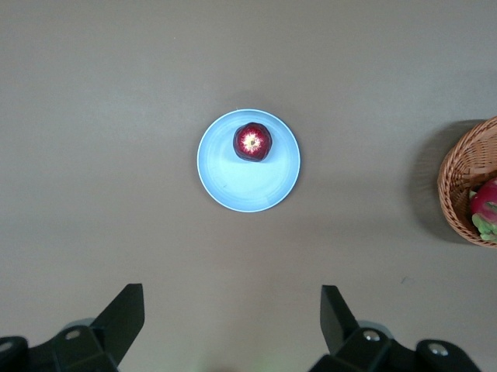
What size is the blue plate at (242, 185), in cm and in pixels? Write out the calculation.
Physical span ≈ 19.9 cm
Edges: (197, 160), (300, 160)
Apparent span = 300 - 197 = 103 px
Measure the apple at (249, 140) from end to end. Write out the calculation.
Physical span ≈ 6.7 cm
Edges: (233, 137), (270, 146)
Apparent span = √((270 - 233)² + (146 - 137)²) = 38 px
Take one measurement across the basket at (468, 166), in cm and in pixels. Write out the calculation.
Physical span ≈ 19.9 cm
Edges: (467, 132), (467, 240)
Apparent span = 240 - 132 = 108 px
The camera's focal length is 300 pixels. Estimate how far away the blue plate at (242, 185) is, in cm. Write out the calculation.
Depth = focal length · physical span / apparent span = 300 · 19.9 / 103 = 58.0 cm
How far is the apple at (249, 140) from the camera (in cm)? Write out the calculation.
Depth = focal length · physical span / apparent span = 300 · 6.7 / 38 = 52.9 cm
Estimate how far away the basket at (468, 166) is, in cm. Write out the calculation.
Depth = focal length · physical span / apparent span = 300 · 19.9 / 108 = 55.3 cm
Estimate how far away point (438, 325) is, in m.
0.65
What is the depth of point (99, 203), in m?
0.63
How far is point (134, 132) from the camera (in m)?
0.60
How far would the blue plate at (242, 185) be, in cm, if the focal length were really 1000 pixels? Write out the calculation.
Depth = focal length · physical span / apparent span = 1000 · 19.9 / 103 = 193.2 cm
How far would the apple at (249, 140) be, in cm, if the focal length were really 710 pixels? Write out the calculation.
Depth = focal length · physical span / apparent span = 710 · 6.7 / 38 = 125.2 cm
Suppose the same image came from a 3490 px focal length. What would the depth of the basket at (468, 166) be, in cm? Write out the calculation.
Depth = focal length · physical span / apparent span = 3490 · 19.9 / 108 = 643.1 cm
